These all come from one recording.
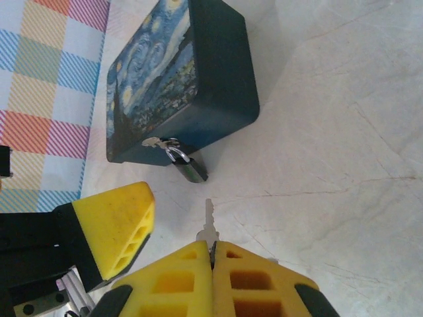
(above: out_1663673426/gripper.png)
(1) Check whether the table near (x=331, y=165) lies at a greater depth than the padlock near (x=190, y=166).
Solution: no
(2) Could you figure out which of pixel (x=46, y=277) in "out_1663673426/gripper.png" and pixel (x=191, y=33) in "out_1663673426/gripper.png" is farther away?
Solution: pixel (x=191, y=33) in "out_1663673426/gripper.png"
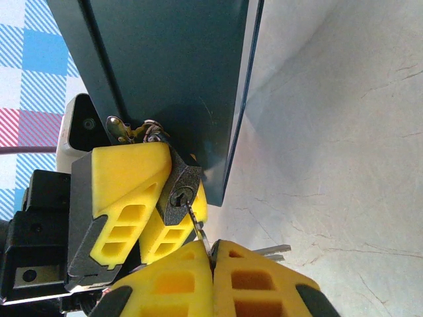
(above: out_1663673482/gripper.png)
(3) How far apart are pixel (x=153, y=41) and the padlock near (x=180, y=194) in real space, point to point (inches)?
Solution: 2.5 inches
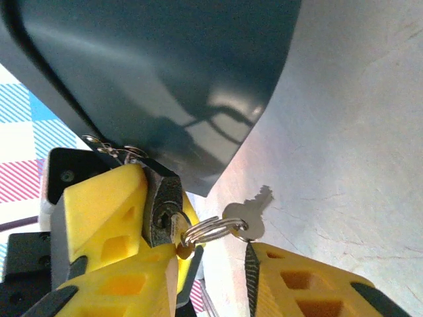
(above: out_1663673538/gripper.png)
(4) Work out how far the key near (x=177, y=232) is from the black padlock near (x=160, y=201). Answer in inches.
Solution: 0.6 inches
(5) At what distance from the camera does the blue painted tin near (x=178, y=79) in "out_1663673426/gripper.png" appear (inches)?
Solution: 7.9 inches
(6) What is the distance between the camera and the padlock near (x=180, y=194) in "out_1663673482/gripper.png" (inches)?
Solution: 4.5 inches
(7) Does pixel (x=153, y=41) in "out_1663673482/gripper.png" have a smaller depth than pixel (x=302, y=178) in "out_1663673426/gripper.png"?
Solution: yes
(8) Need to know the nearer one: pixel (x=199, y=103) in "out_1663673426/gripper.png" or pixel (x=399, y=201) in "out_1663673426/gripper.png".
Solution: pixel (x=399, y=201) in "out_1663673426/gripper.png"
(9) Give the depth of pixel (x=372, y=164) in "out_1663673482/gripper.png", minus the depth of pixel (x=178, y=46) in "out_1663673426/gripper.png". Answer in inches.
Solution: -3.0 inches
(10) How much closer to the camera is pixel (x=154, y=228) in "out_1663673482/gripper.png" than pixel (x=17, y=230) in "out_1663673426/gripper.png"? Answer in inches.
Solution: 0.9 inches
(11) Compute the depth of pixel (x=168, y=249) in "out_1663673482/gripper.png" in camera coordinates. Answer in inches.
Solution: 5.5 inches
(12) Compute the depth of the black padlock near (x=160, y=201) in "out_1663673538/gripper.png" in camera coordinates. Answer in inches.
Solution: 3.9 inches
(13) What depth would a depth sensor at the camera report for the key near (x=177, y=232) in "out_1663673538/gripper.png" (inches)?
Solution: 4.1 inches
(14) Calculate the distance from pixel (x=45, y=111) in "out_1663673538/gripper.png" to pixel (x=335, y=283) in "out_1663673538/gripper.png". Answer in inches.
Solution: 26.8 inches
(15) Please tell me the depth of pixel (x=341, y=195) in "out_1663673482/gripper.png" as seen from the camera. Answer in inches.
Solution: 5.9 inches
